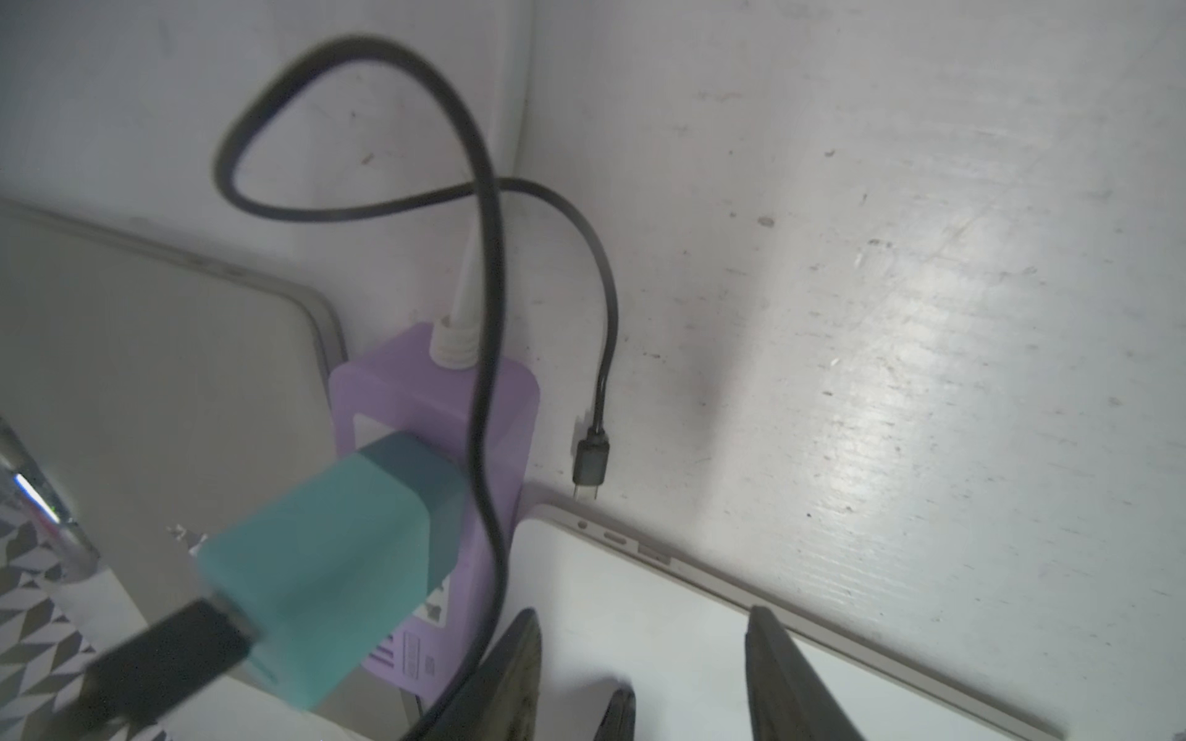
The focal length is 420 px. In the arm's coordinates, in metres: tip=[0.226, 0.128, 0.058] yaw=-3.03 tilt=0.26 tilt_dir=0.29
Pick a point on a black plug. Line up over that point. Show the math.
Black plug: pixel (590, 464)
Going straight down, the gripper lands at: (645, 475)
Error right in the picture ≈ -0.016 m
Error up in the picture ≈ 0.006 m
Picture right, in the arm's axes = (cos(yaw), sin(yaw)) = (cos(-3.03), sin(-3.03)) = (-0.994, -0.111)
Picture up, in the arm's axes = (-sin(yaw), cos(yaw)) = (0.111, -0.994)
Move = error right × picture right + error up × picture up = -0.016 × (-0.994, -0.111) + 0.006 × (0.111, -0.994) = (0.017, -0.004) m
Target = tip + move = (0.226, 0.128) + (0.017, -0.004) = (0.243, 0.124) m
Length of the move = √(0.017² + (-0.004)²) = 0.017 m
Lined up before the move (within 0.02 m)? 0.017 < 0.02, so yes
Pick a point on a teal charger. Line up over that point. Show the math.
Teal charger: pixel (331, 564)
Going straight down, the gripper lands at: (645, 475)
Error right in the picture ≈ -0.055 m
Error up in the picture ≈ 0.018 m (measured in the arm's xy plane; from this camera angle, the point appears below the landing spot)
Picture right, in the arm's axes = (cos(yaw), sin(yaw)) = (cos(-3.03), sin(-3.03)) = (-0.994, -0.111)
Picture up, in the arm's axes = (-sin(yaw), cos(yaw)) = (0.111, -0.994)
Move = error right × picture right + error up × picture up = -0.055 × (-0.994, -0.111) + 0.018 × (0.111, -0.994) = (0.057, -0.012) m
Target = tip + move = (0.226, 0.128) + (0.057, -0.012) = (0.283, 0.116) m
Length of the move = √(0.057² + (-0.012)²) = 0.058 m
Lined up before the move (within 0.02 m)? 0.058 ≥ 0.02, so no
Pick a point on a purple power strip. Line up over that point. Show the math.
Purple power strip: pixel (393, 392)
Going straight down, the gripper lands at: (645, 475)
Error right in the picture ≈ -0.062 m
Error up in the picture ≈ 0.036 m
Picture right, in the arm's axes = (cos(yaw), sin(yaw)) = (cos(-3.03), sin(-3.03)) = (-0.994, -0.111)
Picture up, in the arm's axes = (-sin(yaw), cos(yaw)) = (0.111, -0.994)
Move = error right × picture right + error up × picture up = -0.062 × (-0.994, -0.111) + 0.036 × (0.111, -0.994) = (0.066, -0.029) m
Target = tip + move = (0.226, 0.128) + (0.066, -0.029) = (0.292, 0.099) m
Length of the move = √(0.066² + (-0.029)²) = 0.072 m
Lined up before the move (within 0.02 m)? 0.072 ≥ 0.02, so no
